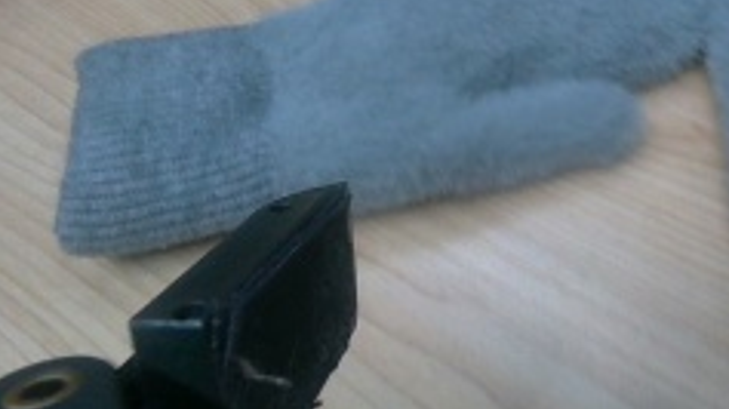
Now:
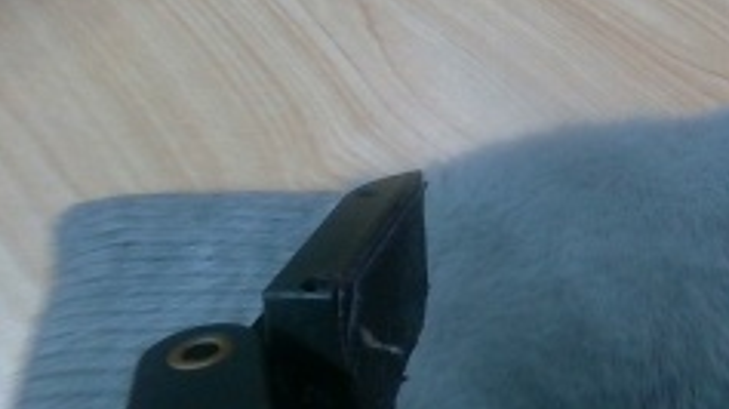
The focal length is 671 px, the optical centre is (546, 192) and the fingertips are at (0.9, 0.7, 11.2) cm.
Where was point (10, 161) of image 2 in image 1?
[27, 75]
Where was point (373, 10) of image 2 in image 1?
out of view
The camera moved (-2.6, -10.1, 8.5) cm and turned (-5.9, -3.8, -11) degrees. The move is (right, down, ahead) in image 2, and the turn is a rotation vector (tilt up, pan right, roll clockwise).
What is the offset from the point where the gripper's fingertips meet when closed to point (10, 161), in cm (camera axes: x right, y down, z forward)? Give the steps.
Match in image 1: (27, 75)
Lens distortion: small
With the camera's turn undone = (27, 75) rotated by (5.9, 3.8, 11) degrees = (117, -82)
Parallax in y = -82 - 161 = -243 px
Pixels from centre = -82 - 192 = -274 px
Depth = (focal length * move down - pixels from centre * move ahead) / parallax = (671 * (-10.1) - (-274) * 8.5) / (-243) = (-6777.1 - (-2329)) / (-243) = -4448.1 / (-243) = 18.3 cm
Right of the camera ≈ -14.8 cm
Down from the camera ≈ -0.9 cm
From the fingertips = (right, down, depth) - fingertips = (-14.8, -0.9, 18.3) - (0.9, 0.7, 11.2) = (-15.7, -1.6, 7.1) cm
If I closed now, would that point be between the fingertips? no
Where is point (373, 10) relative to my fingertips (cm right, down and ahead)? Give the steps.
Match in image 1: out of view, so can't triangulate
Depth by eye ≈ 21.1 cm
Right of the camera = (x - centre x) * depth / focal length = (373 - 546) * 21.1 / 671 = -5.4 cm
Down from the camera = (y - centre y) * depth / focal length = (10 - 192) * 21.1 / 671 = -5.7 cm
From the fingertips = (right, down, depth) - fingertips = (-5.4, -5.7, 21.1) - (0.9, 0.7, 11.2) = (-6.3, -6.4, 9.9) cm
If I closed now, would that point be between the fingertips? no
